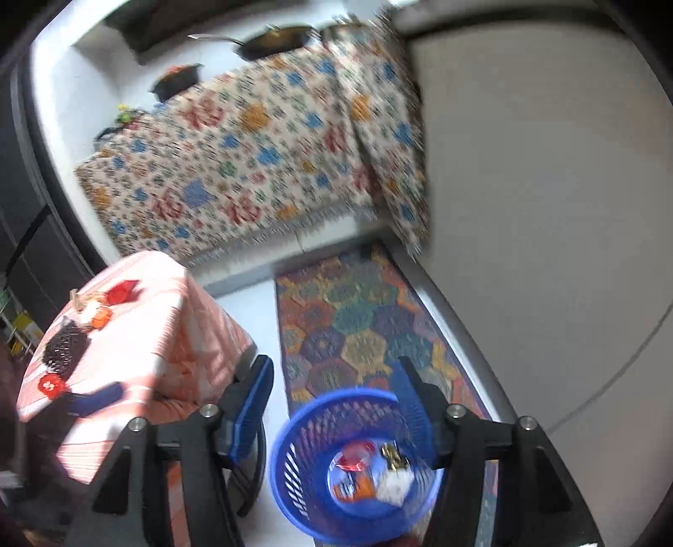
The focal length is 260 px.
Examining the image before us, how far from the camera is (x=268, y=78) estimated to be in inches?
21.50

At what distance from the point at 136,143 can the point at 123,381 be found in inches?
29.85

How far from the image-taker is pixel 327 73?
571 mm

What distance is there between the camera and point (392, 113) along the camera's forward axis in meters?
0.471

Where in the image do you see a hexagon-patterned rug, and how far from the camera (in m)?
(358, 328), 0.799 m

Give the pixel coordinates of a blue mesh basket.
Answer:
(295,425)

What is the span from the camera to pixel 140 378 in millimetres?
224

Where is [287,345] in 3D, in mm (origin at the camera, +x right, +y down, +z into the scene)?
(-140, 177, 813)

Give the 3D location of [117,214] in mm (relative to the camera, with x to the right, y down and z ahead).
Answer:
(-778, -276, 676)

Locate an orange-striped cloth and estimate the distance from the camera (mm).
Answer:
(139,337), 276 mm

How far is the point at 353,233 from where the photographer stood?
1.001 meters

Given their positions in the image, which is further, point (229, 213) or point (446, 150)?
point (229, 213)

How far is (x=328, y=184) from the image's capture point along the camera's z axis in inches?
32.38

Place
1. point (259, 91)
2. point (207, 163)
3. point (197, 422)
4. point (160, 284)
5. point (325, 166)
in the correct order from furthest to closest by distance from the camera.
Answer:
point (325, 166)
point (207, 163)
point (259, 91)
point (160, 284)
point (197, 422)

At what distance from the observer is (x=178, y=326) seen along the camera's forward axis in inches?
13.16

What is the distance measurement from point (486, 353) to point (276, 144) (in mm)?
815

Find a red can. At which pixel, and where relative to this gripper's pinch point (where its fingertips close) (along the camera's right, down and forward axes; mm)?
[353,461], offset (47, 331, 340)

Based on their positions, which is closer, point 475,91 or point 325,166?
point 475,91

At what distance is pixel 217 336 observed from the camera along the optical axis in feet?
1.631

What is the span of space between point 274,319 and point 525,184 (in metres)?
0.844

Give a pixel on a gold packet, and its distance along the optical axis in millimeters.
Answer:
(391, 455), 462 millimeters

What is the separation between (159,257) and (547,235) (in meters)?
0.679

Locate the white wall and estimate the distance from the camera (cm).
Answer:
(547,211), 23.7 cm
